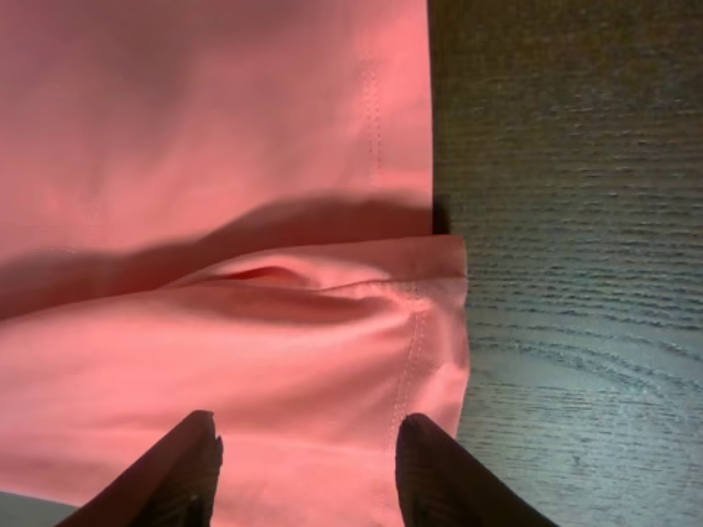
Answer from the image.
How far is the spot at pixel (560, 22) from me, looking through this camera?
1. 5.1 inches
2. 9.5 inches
1
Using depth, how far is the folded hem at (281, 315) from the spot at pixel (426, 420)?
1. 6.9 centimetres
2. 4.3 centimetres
1
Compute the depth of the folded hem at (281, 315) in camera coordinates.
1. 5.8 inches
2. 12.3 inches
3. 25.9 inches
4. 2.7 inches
1
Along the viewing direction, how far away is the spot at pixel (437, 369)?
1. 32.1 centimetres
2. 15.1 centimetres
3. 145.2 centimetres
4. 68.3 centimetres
2
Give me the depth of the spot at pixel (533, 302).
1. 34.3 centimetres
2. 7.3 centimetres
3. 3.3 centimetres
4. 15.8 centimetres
4
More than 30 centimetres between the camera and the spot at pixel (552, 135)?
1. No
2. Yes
1
